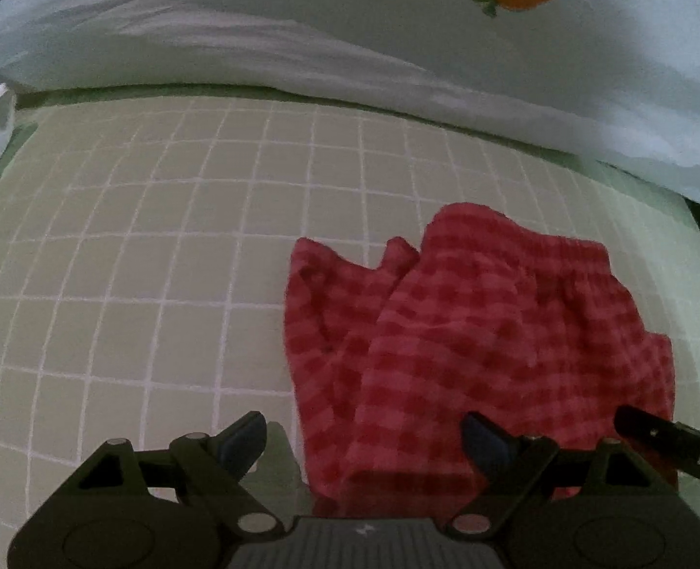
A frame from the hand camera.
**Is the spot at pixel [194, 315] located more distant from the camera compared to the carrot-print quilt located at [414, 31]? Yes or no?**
No.

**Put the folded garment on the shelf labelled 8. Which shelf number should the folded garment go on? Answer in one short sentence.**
It should go on shelf 8.

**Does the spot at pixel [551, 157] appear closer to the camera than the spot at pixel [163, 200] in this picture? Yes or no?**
No.

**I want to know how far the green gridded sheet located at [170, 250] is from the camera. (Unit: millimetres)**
225 millimetres.

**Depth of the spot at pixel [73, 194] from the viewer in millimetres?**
238 millimetres.

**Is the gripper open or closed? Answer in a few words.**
The gripper is open.

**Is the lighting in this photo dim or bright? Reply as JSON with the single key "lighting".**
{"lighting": "dim"}

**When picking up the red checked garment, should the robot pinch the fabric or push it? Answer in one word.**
Pinch

